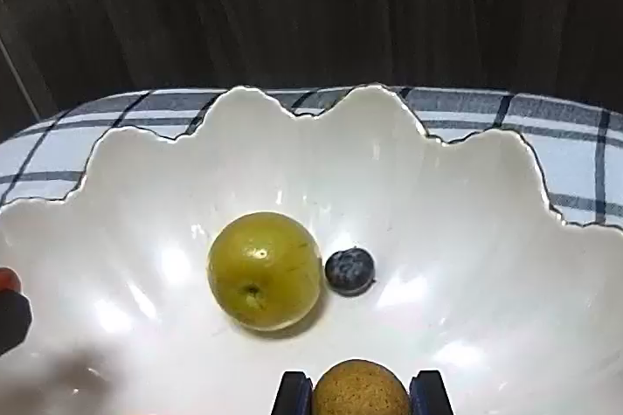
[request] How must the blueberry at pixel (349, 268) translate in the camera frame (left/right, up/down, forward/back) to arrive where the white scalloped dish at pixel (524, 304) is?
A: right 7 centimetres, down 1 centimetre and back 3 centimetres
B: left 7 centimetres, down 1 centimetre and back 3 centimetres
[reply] A
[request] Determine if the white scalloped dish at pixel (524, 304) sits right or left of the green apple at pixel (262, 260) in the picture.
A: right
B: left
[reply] A
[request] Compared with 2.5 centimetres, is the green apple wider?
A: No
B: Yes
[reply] B
